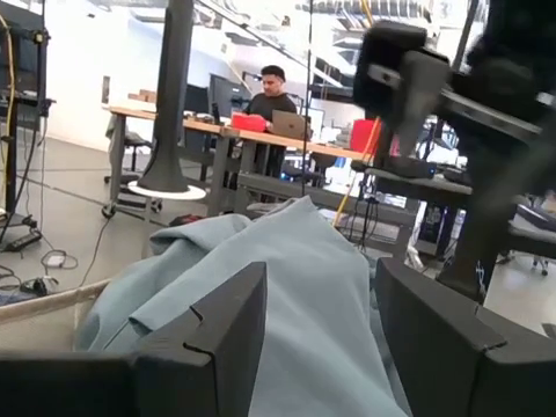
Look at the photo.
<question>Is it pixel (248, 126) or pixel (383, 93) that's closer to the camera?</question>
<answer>Pixel (383, 93).</answer>
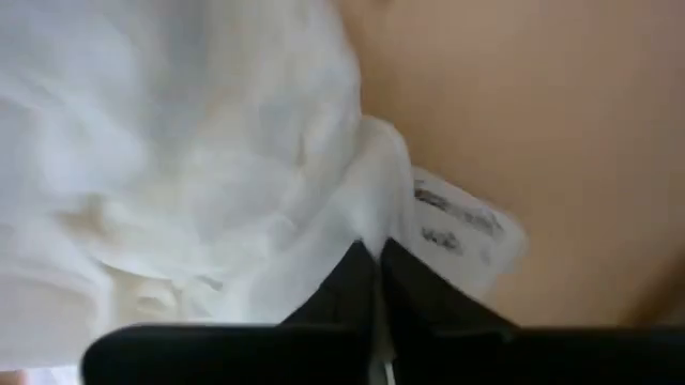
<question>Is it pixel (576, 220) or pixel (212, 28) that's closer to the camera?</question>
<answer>Pixel (212, 28).</answer>
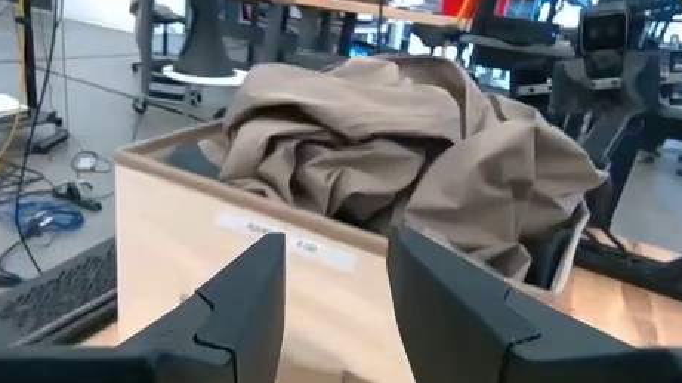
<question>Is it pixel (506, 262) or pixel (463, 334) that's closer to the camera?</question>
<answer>Pixel (463, 334).</answer>
